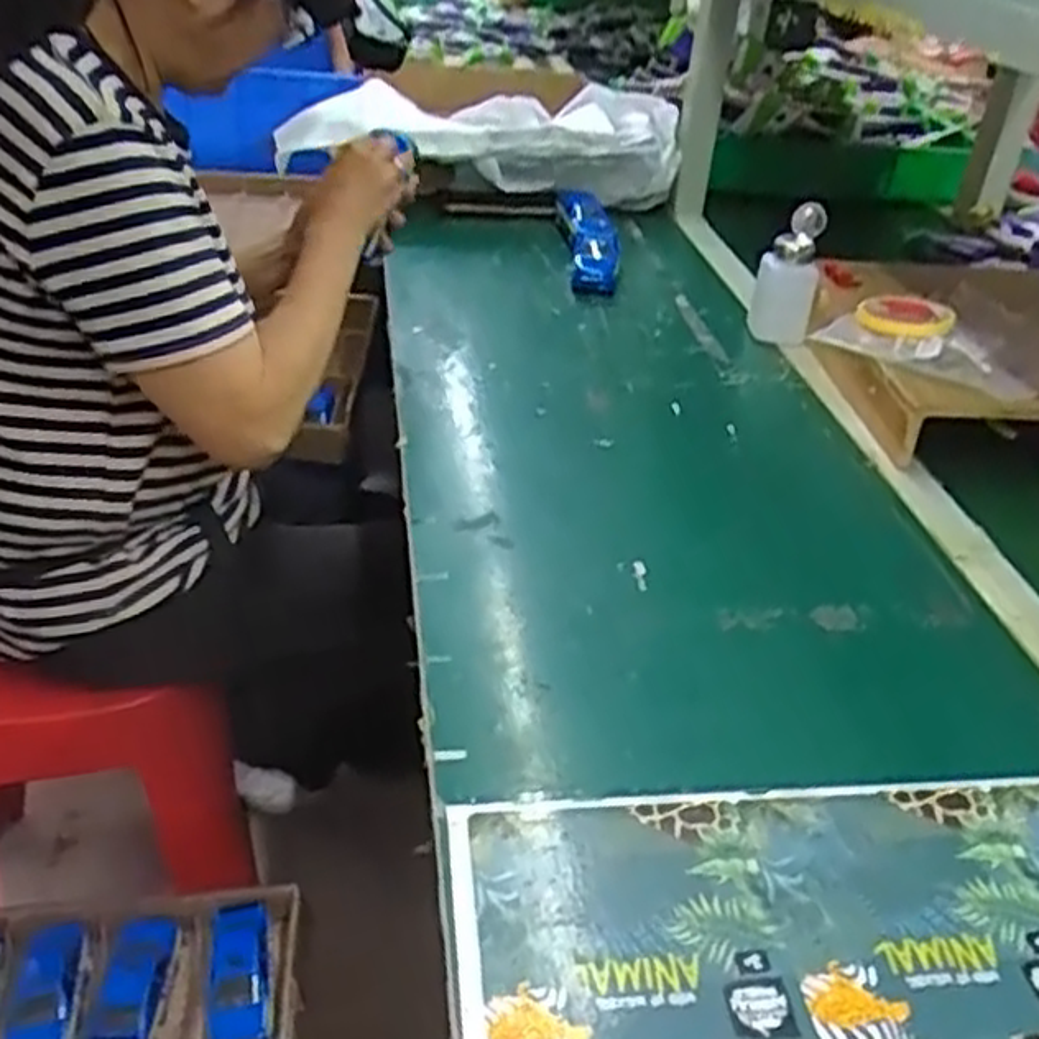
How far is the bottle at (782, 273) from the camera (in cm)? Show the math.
Opposite edges: (808, 201), (772, 343)
Physical size ≈ 14.9 cm
Size in the image = sqrt((808 - 772)^2 + (343 - 201)^2) = 146 px
Focal length ≈ 1060 px
Distance = focal length * physical size / size in the image = 1060 * 14.9 / 146 = 108.2 cm
